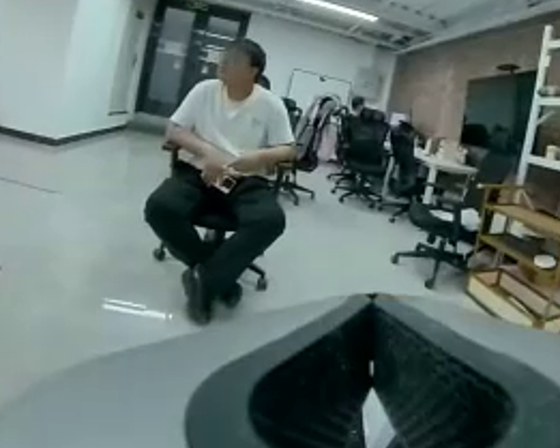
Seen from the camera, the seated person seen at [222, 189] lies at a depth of 160.2 cm.
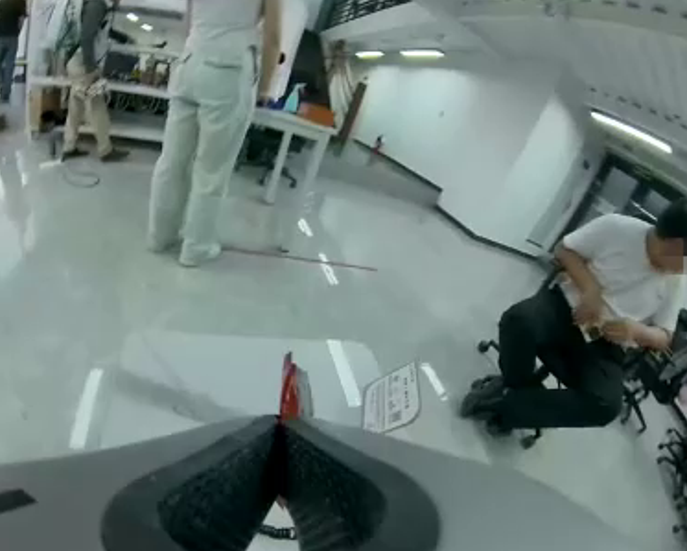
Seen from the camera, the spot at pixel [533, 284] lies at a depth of 364.0 cm.
